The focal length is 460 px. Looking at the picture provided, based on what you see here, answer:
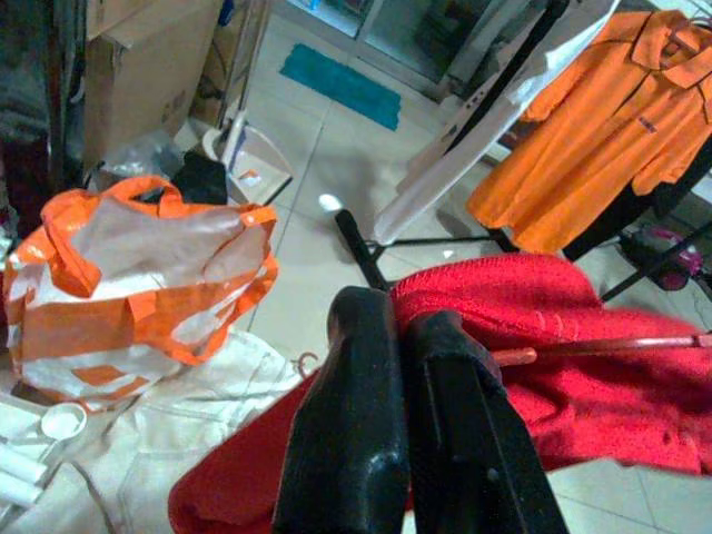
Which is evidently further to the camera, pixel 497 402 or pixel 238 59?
pixel 238 59

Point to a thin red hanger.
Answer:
(601, 348)

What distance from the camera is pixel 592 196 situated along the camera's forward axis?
126.7cm

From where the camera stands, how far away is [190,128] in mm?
1237

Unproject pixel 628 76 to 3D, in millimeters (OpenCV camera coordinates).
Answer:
(676, -476, 1113)

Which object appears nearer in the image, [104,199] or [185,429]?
[104,199]

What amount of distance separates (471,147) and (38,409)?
85.7cm

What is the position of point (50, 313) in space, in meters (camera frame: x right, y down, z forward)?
(-0.357, 0.054, 0.524)

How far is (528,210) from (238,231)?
939mm

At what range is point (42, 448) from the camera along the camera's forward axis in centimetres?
64.3

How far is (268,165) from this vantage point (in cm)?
128.1

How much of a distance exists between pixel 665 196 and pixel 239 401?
1187mm

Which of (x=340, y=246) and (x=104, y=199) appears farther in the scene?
(x=340, y=246)

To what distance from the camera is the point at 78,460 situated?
65.3 cm

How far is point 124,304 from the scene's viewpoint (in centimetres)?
54.1

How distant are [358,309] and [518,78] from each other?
0.815 metres

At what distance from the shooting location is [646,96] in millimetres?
1113

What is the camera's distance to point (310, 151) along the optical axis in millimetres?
1434

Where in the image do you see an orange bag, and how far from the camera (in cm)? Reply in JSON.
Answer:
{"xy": [146, 279], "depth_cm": 85.1}
